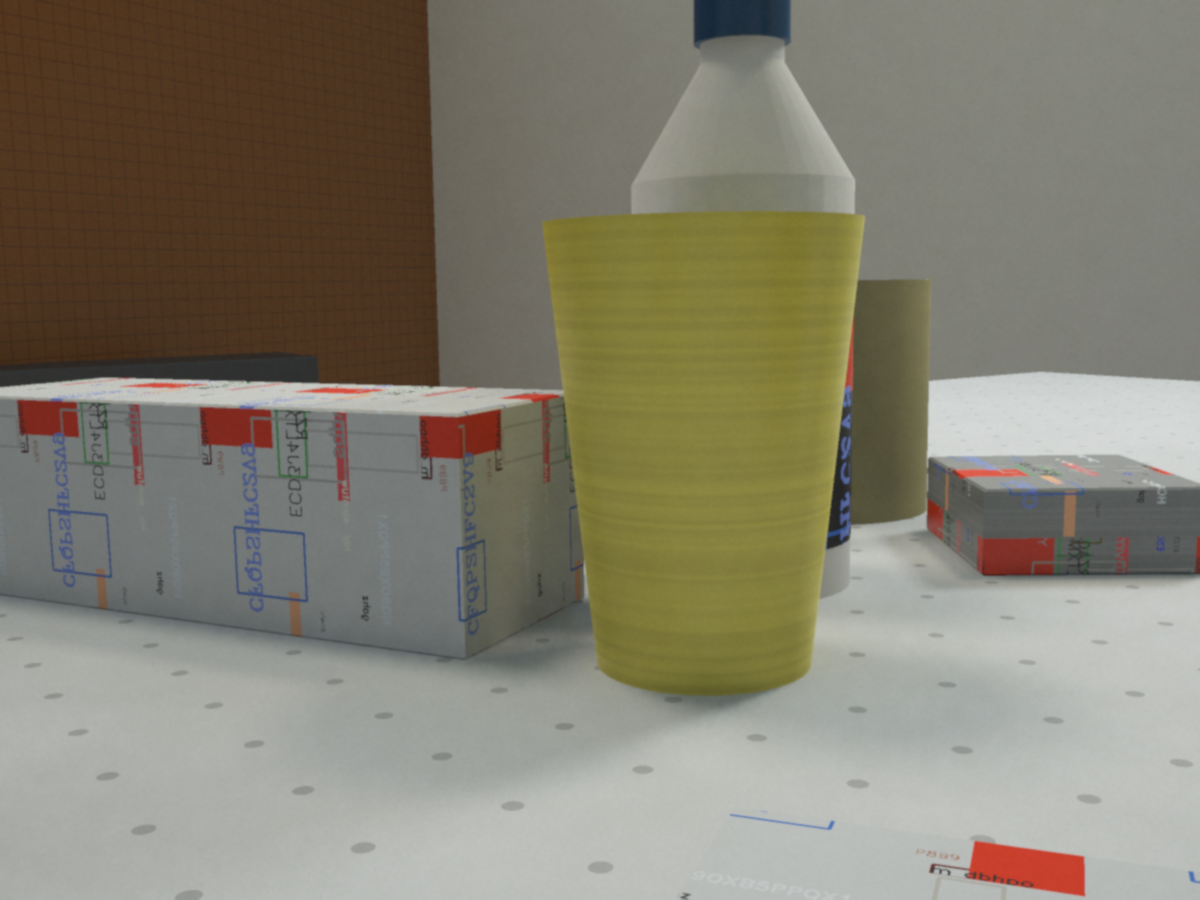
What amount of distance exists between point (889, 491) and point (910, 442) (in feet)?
0.07

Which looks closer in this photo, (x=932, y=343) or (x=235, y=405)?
(x=235, y=405)

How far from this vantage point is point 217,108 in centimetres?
378.6

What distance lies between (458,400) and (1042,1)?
12.077 feet

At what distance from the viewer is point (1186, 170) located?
3.41 metres

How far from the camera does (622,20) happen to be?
4222 millimetres

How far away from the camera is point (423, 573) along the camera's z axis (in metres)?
0.32

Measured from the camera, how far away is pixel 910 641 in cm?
33.1

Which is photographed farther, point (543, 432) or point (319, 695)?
point (543, 432)

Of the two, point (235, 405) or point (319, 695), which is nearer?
point (319, 695)

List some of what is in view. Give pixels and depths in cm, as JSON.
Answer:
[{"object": "box", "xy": [294, 507], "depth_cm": 33.8}]

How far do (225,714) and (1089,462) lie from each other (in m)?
0.32

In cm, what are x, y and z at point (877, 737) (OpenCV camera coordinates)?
(5.9, 6.1, 26.2)

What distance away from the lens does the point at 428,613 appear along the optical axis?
0.32 metres

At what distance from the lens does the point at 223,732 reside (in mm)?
271

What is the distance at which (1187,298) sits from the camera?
11.299ft

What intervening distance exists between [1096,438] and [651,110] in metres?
3.66

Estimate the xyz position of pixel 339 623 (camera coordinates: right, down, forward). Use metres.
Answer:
(-0.071, 0.047, 0.336)
